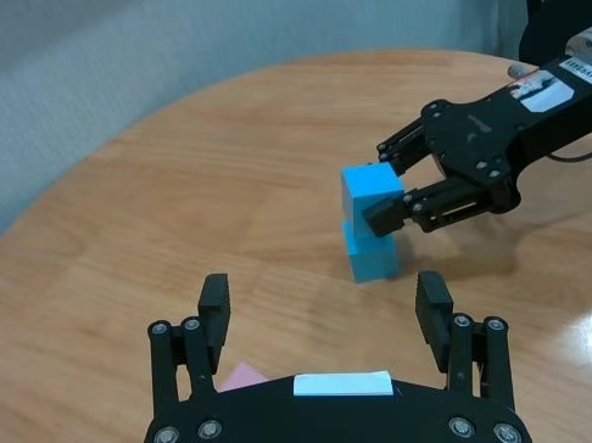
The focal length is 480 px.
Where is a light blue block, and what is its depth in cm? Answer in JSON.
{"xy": [373, 263], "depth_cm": 30.5}
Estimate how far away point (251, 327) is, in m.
0.31
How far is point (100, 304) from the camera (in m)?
0.36
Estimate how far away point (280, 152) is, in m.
0.45
